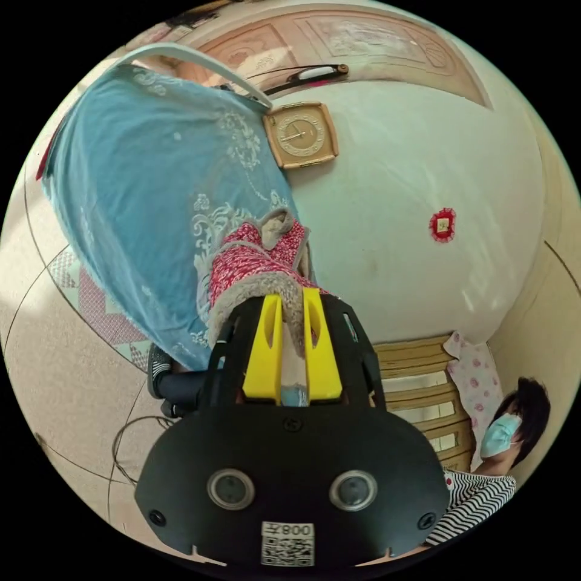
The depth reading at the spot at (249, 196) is 59.9 cm.
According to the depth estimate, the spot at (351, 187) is 105.0 cm from the camera.
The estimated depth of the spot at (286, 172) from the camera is 104.8 cm.
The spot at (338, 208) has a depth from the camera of 117.3 cm.
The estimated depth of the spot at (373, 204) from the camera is 109.9 cm.
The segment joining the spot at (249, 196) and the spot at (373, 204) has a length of 98.6 cm.
